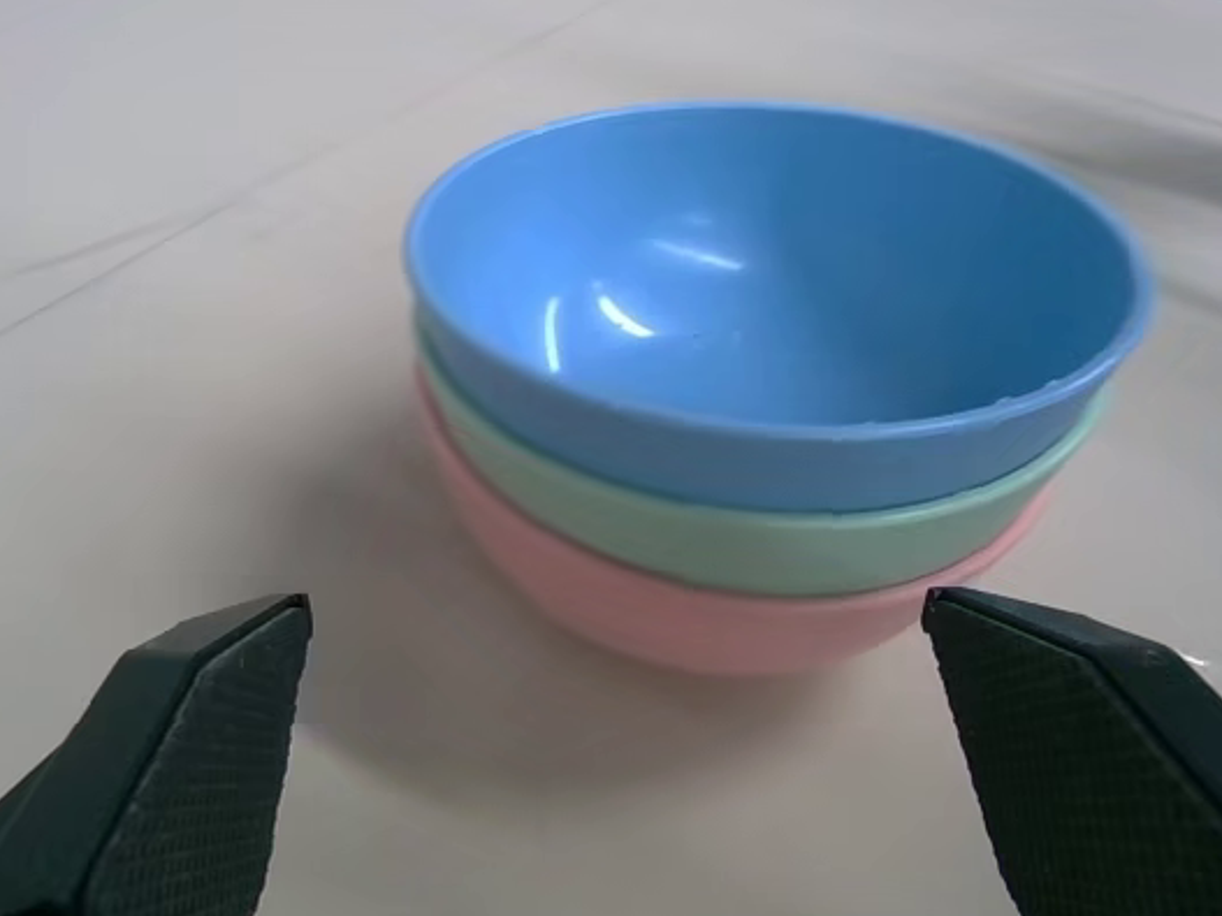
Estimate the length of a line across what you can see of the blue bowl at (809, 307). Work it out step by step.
Real span ≈ 12.1 cm
Edge pixels: (419, 297), (1147, 316)
Span in the image = sqrt((1147 - 419)^2 + (316 - 297)^2) = 728 px
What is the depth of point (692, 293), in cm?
22.8
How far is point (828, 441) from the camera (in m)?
0.125
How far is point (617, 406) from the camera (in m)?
0.130
